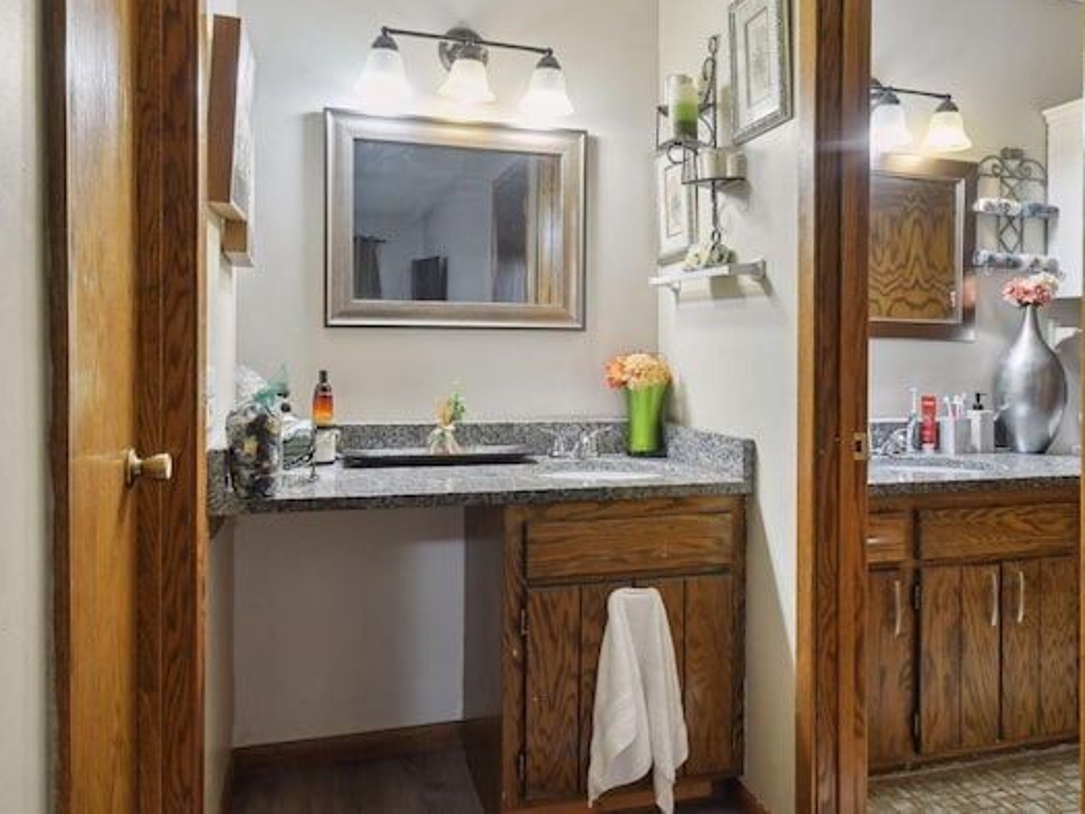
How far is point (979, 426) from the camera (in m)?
2.920
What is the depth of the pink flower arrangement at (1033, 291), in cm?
292.6
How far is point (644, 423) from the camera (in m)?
2.605
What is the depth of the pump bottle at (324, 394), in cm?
240.0
